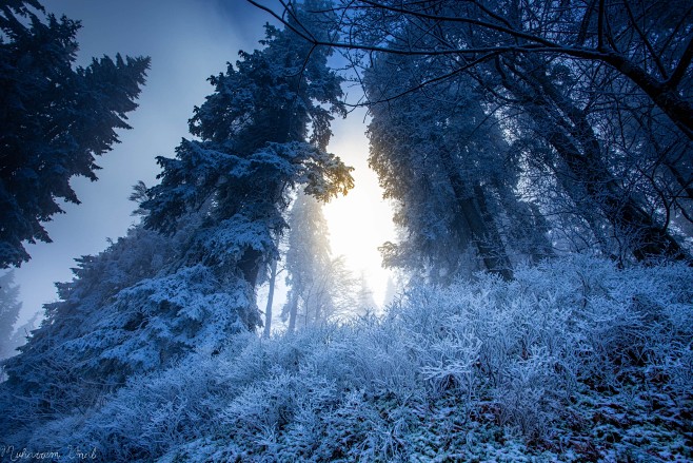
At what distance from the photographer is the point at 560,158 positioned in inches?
193

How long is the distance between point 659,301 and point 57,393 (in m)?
14.4

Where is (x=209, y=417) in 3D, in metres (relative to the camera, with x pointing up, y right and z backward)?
(-2.57, -1.91, -3.66)

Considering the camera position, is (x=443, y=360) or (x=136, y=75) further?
(x=136, y=75)

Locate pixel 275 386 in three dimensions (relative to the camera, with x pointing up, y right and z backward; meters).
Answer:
(-1.78, -0.82, -3.03)

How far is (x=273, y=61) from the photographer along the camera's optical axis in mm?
10078

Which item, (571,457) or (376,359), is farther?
(376,359)

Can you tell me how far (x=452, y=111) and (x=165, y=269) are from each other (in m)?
8.56

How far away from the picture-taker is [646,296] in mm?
2514

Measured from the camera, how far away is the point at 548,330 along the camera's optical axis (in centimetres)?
227

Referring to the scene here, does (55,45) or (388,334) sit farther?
(55,45)

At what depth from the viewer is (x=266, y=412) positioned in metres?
2.95

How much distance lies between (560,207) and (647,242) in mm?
1297

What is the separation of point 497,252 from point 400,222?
5647mm

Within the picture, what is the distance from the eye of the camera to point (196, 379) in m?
4.28

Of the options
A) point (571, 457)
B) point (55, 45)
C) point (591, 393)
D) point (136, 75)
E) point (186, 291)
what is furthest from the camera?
point (136, 75)

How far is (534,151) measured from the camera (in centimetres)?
511

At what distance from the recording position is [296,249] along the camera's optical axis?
79.9 ft

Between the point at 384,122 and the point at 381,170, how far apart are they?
7.08 ft

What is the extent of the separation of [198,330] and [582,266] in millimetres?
7731

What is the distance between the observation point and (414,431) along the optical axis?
6.72ft

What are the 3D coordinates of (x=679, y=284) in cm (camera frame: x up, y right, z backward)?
(-58, 370, -293)

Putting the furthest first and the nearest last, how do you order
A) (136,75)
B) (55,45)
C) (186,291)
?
1. (136,75)
2. (55,45)
3. (186,291)
